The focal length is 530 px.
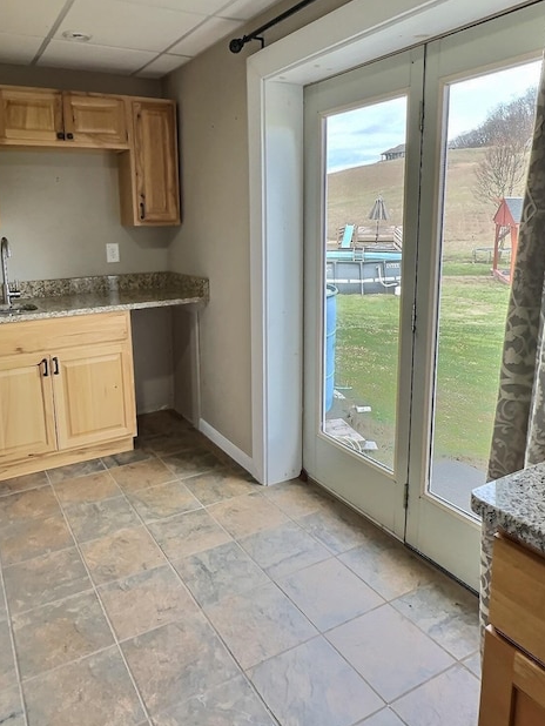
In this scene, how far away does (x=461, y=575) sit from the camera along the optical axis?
2.15 m

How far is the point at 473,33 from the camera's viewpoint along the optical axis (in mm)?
1684

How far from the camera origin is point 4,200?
121 inches

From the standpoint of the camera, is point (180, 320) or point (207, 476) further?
point (180, 320)

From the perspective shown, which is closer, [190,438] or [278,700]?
[278,700]

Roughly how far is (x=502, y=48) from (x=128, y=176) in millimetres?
2298

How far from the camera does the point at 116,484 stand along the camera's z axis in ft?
9.56

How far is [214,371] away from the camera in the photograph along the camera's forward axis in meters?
3.31

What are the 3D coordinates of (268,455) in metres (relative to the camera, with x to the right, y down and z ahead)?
(-0.03, 0.48, 2.86)

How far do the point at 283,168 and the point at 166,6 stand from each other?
2.87 ft

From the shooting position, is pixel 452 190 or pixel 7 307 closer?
pixel 452 190

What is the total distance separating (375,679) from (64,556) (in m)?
1.34

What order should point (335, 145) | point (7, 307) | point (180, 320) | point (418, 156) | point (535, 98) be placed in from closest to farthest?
point (535, 98)
point (418, 156)
point (335, 145)
point (7, 307)
point (180, 320)

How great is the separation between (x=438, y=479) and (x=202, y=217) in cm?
197

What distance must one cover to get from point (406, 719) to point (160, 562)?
3.56 feet

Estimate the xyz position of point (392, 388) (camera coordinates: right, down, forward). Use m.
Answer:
(0.51, 0.10, 2.33)

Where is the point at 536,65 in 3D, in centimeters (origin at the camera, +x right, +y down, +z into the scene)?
(79, -90, 157)

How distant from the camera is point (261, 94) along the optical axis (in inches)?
92.4

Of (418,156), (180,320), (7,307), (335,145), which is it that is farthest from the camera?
(180,320)

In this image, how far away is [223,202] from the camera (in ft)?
9.42

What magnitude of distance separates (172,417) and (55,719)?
2.35m

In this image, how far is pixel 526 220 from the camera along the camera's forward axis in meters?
1.28

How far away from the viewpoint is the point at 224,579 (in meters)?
2.19
